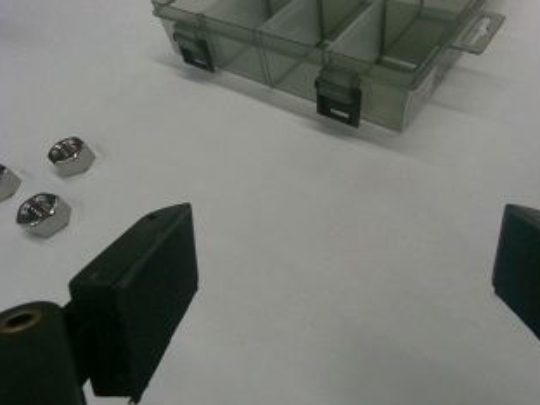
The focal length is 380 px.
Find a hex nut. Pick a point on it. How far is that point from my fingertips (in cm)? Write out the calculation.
Where the fingertips would meet: at (338, 236), depth ≈ 11.2 cm
Hex nut: at (71, 156), depth ≈ 21.8 cm
Forward = object depth − fingertip depth = 21.8 − 11.2 = 10.6 cm
Right of the fingertips ≈ -14.7 cm
Down from the fingertips ≈ -3.9 cm
Total distance = √(forward² + right² + down²) = √(10.6² + (-14.7)² + (-3.9)²) = 18.5 cm
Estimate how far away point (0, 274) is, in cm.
18.8
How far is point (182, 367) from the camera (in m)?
0.152
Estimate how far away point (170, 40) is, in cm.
27.7
